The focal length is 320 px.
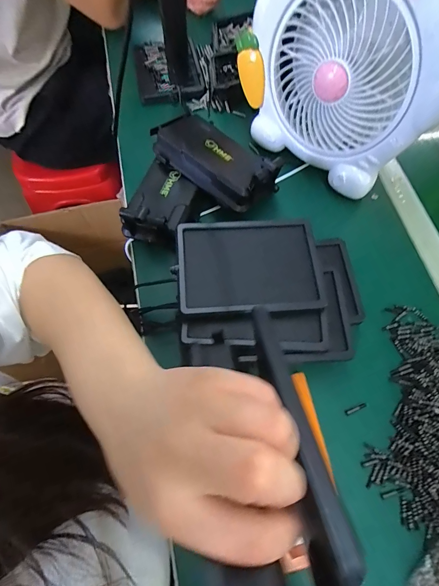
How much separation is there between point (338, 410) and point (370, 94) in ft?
1.198

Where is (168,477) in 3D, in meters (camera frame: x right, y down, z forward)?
(-0.021, 0.077, 0.130)

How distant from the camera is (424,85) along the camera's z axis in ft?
1.096

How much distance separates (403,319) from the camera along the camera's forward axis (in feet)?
1.324

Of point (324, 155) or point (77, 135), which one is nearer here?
point (324, 155)

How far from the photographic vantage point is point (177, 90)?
0.542m

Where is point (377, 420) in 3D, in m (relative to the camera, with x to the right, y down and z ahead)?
(0.183, 0.148, 0.358)

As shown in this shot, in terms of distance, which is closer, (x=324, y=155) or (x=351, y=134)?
(x=351, y=134)

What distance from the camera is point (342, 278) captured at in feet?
1.285

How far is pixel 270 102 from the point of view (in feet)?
1.498

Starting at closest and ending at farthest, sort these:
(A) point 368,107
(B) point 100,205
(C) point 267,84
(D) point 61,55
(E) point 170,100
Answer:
(A) point 368,107, (C) point 267,84, (E) point 170,100, (D) point 61,55, (B) point 100,205

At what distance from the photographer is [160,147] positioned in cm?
48.0

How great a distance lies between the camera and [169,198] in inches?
17.83

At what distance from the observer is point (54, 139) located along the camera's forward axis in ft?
2.584

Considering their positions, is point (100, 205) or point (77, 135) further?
point (100, 205)

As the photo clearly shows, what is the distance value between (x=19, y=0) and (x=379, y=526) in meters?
0.952

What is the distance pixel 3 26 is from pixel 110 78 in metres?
0.239

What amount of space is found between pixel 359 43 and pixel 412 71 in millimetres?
64

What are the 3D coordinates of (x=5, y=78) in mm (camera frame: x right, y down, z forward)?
(-468, -467, 723)

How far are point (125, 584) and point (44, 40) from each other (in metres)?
0.906

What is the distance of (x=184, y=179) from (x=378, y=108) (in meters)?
0.258

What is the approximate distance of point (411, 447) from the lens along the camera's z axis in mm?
340

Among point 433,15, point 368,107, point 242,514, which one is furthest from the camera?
point 368,107
